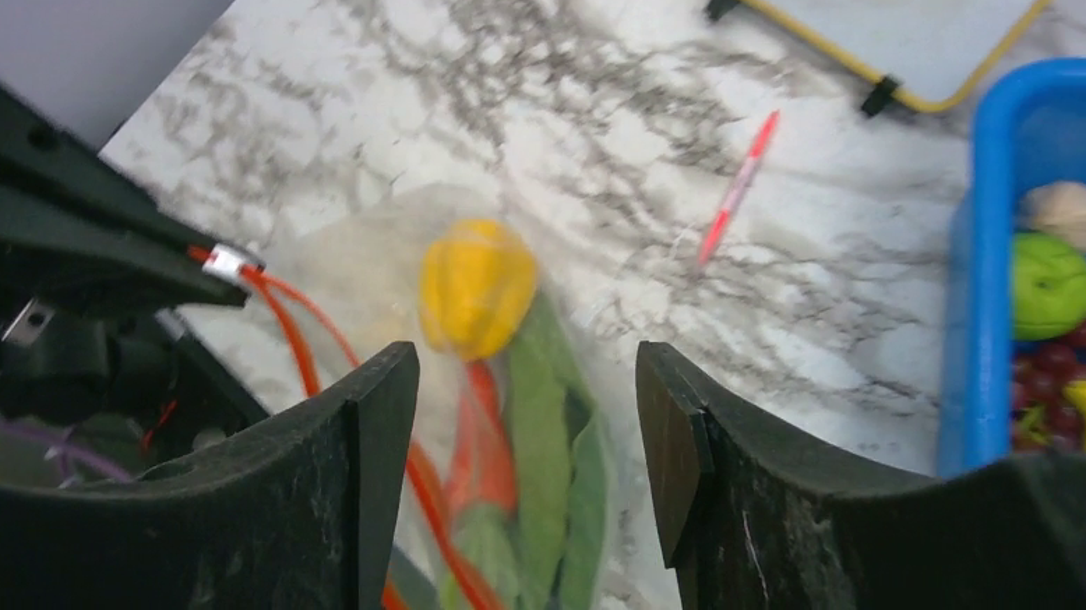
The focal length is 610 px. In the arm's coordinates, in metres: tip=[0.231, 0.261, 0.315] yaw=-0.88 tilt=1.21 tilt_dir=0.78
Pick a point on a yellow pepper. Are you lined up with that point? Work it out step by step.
Yellow pepper: pixel (479, 278)
Spot straight below the gripper: (631, 434)
Gap right in the picture ≈ -0.088 m
Gap up in the picture ≈ 0.096 m
Picture right, in the arm's axes = (cos(yaw), sin(yaw)) = (cos(-0.88), sin(-0.88)) = (0.637, -0.771)
Picture up, in the arm's axes = (-sin(yaw), cos(yaw)) = (0.771, 0.637)
Move = gap right · picture right + gap up · picture up = -0.088 · (0.637, -0.771) + 0.096 · (0.771, 0.637) = (0.018, 0.129) m
Goal = tip + move = (0.231, 0.261) + (0.018, 0.129) = (0.249, 0.390) m
Distance to move = √(0.018² + 0.129²) = 0.130 m
Lined up (within 0.02 m)? 0.130 ≥ 0.02, so no
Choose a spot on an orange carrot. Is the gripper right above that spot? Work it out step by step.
Orange carrot: pixel (479, 483)
Spot straight below the gripper: (631, 434)
Gap right in the picture ≈ -0.110 m
Gap up in the picture ≈ -0.033 m
Picture right, in the arm's axes = (cos(yaw), sin(yaw)) = (cos(-0.88), sin(-0.88)) = (0.637, -0.771)
Picture up, in the arm's axes = (-sin(yaw), cos(yaw)) = (0.771, 0.637)
Move = gap right · picture right + gap up · picture up = -0.110 · (0.637, -0.771) + (-0.033) · (0.771, 0.637) = (-0.096, 0.064) m
Goal = tip + move = (0.231, 0.261) + (-0.096, 0.064) = (0.135, 0.325) m
Distance to move = √((-0.096)² + 0.064²) = 0.115 m
Lined up (within 0.02 m)? 0.115 ≥ 0.02, so no
